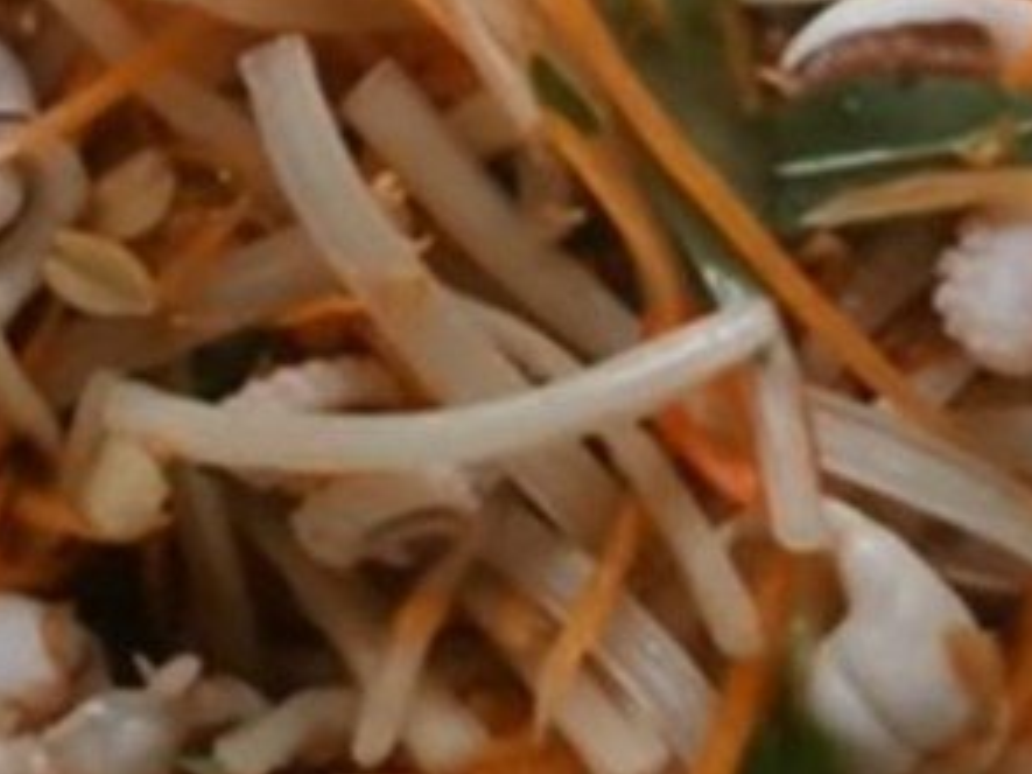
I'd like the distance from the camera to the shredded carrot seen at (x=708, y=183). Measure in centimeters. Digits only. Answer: 62.0
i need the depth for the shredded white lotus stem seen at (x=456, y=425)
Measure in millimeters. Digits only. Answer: 615
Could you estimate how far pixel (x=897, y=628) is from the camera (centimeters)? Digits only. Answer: 61.4
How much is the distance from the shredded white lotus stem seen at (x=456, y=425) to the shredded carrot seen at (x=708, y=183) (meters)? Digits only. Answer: 0.036
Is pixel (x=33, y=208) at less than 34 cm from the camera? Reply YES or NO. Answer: NO
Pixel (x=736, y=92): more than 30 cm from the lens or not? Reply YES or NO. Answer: YES
